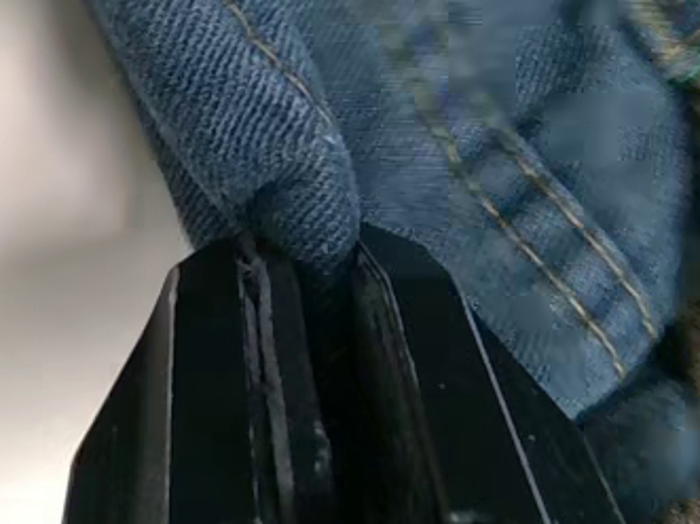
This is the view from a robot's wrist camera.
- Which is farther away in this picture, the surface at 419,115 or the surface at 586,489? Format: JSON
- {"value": "surface at 419,115"}
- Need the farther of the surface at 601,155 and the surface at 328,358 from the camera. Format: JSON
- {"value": "surface at 601,155"}
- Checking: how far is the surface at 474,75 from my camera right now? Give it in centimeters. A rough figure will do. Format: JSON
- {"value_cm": 12}
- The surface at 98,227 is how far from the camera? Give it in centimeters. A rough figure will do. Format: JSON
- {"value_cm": 13}
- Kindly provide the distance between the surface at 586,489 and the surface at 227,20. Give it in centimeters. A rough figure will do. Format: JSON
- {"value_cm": 5}
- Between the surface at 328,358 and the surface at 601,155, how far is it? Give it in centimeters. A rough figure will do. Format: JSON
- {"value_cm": 7}
